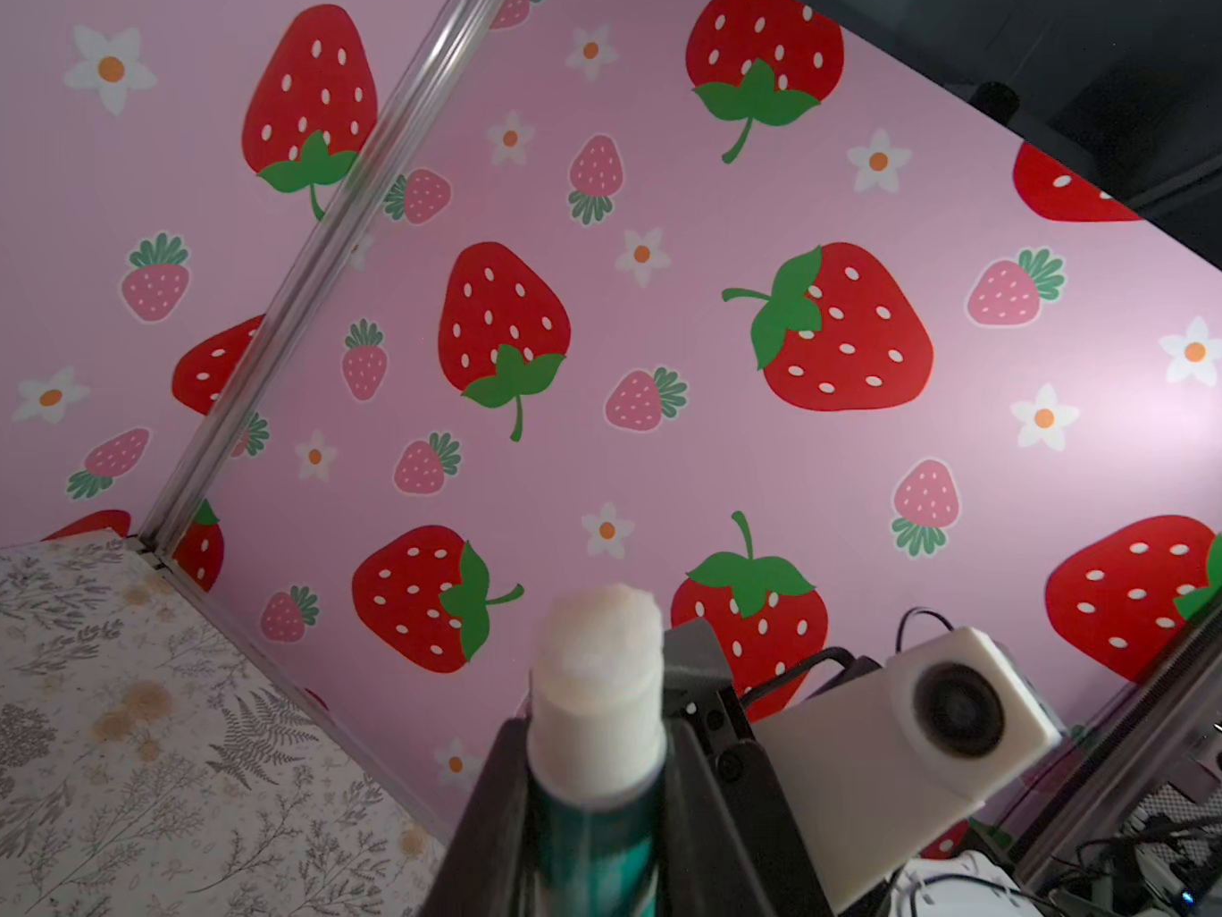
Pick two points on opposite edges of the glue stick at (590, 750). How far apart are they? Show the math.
Actual size ~ 1.7 cm
Opposite edges: (527, 750), (665, 750)
Size in pixels = 665 - 527 = 138 px
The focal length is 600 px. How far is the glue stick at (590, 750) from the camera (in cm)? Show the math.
Distance from the camera = focal length * actual size / size in pixels = 600 * 1.7 / 138 = 7.4 cm
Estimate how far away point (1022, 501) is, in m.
0.595
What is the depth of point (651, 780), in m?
0.072
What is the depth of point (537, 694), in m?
0.069
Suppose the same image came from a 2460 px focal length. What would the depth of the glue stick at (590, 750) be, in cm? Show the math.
Distance from the camera = focal length * actual size / size in pixels = 2460 * 1.7 / 138 = 30.3 cm
